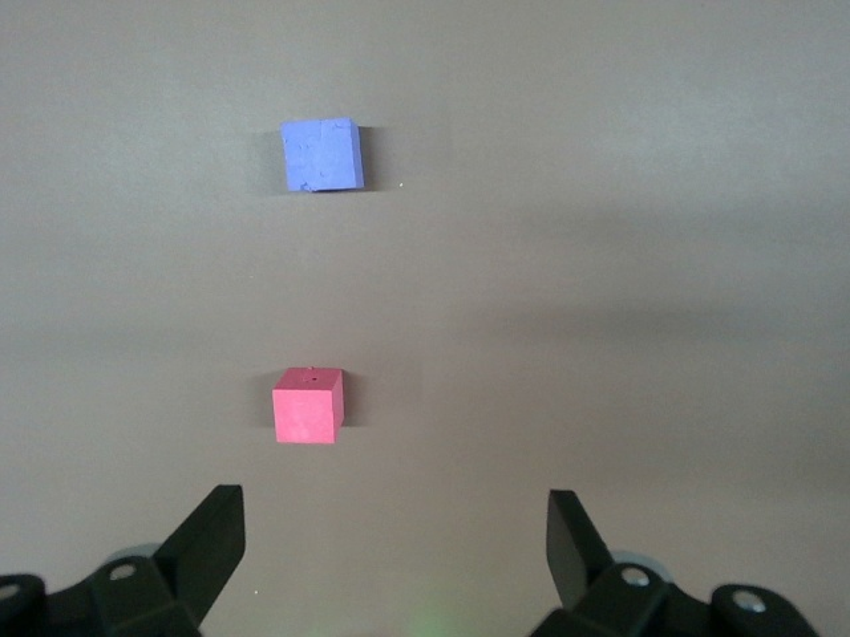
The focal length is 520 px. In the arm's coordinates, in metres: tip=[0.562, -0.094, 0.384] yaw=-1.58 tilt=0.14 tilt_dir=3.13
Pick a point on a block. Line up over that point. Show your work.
Block: pixel (323, 158)
Where the gripper would land: (419, 298)
Gap right in the image: about -0.081 m
Gap up in the image: about 0.137 m
Image right, in the arm's axes = (cos(yaw), sin(yaw)) = (cos(-1.58), sin(-1.58)) = (-0.009, -1.000)
Image up, in the arm's axes = (-sin(yaw), cos(yaw)) = (1.000, -0.009)
Move = gap right * image right + gap up * image up = -0.081 * (-0.009, -1.000) + 0.137 * (1.000, -0.009) = (0.138, 0.080) m
New position = tip + move = (0.562, -0.094) + (0.138, 0.080) = (0.700, -0.014) m
Distance to move = sqrt(0.138^2 + 0.080^2) = 0.160 m
Lined up before moving (within 0.02 m)? 0.160 >= 0.02, so no
